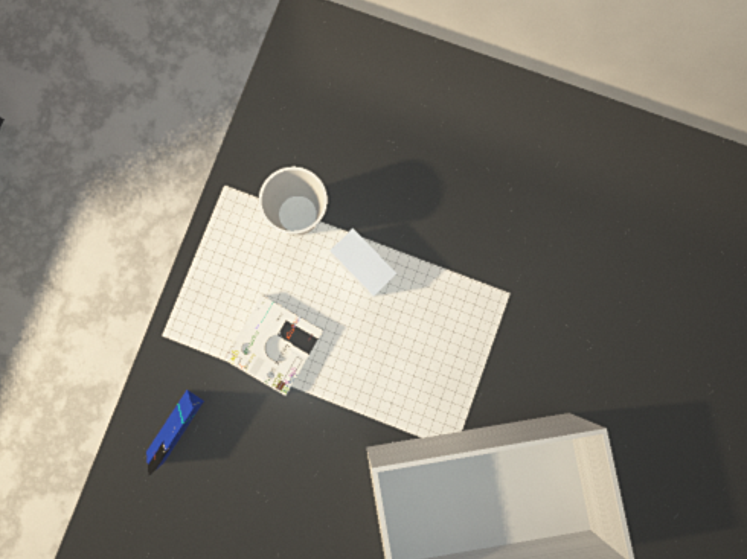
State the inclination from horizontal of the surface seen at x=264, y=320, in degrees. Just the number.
0
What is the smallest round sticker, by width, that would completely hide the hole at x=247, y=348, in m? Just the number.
0.015
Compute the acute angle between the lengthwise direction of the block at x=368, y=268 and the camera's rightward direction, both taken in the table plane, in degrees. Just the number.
46
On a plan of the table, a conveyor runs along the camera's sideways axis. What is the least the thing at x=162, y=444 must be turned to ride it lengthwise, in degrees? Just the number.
58
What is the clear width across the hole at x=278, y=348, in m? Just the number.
0.035
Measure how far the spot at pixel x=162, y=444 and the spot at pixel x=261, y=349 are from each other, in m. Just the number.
0.162
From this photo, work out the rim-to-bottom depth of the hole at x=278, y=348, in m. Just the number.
0.010
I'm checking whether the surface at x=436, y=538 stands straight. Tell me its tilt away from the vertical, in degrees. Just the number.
90
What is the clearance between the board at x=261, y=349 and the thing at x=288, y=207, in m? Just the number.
0.085
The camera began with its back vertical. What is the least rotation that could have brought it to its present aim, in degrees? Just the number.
83
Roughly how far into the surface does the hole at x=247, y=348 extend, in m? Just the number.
0.005
